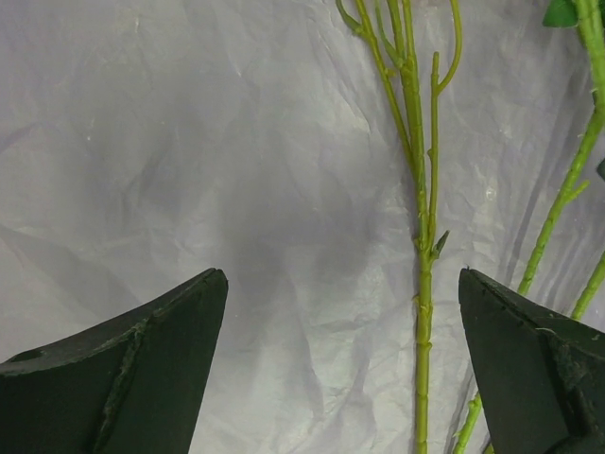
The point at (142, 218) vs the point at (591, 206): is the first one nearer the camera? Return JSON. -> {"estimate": true}
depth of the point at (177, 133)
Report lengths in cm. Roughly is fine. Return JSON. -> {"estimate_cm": 17}
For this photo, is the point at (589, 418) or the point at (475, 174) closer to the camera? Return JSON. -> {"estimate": "point at (589, 418)"}
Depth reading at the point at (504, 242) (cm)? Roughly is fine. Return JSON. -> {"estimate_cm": 20}
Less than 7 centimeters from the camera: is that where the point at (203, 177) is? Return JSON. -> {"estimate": false}
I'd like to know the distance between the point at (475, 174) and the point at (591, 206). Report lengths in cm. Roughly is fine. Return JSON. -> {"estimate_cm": 8}
